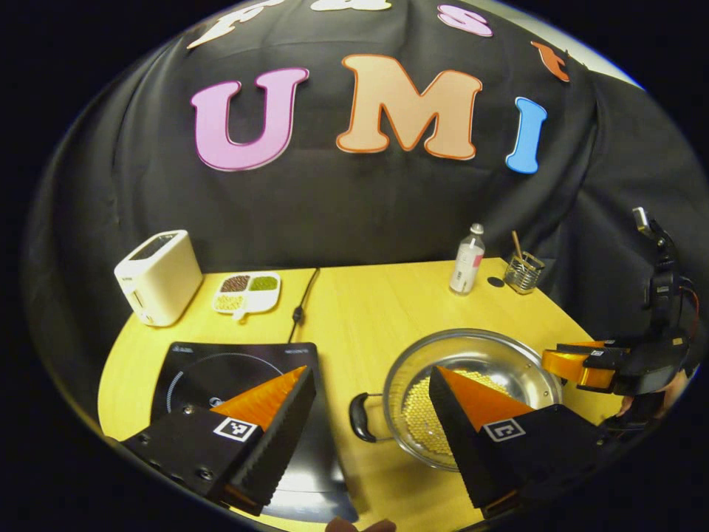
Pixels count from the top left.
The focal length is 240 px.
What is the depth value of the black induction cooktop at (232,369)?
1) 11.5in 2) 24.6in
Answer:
1) 11.5in
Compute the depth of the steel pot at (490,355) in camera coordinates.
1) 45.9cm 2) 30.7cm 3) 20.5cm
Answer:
2) 30.7cm
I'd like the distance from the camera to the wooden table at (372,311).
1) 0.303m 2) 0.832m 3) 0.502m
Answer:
3) 0.502m
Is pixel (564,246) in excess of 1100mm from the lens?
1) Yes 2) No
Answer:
2) No
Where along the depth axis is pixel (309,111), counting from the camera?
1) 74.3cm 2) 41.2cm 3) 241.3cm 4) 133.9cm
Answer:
2) 41.2cm
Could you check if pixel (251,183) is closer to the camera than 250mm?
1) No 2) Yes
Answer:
1) No
